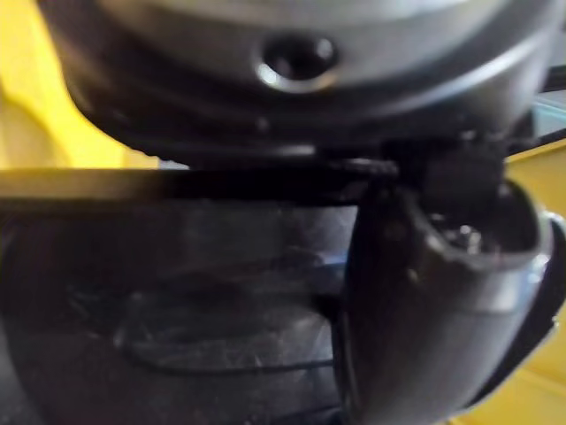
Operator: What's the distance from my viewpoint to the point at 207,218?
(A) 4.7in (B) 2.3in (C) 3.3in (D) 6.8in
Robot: C
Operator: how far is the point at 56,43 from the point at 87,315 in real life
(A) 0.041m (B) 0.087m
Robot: B
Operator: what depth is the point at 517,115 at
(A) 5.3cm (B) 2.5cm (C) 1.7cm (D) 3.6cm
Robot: A
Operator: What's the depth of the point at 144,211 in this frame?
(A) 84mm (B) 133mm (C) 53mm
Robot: A
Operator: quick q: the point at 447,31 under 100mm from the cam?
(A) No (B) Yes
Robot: B
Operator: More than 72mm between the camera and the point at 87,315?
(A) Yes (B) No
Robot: A
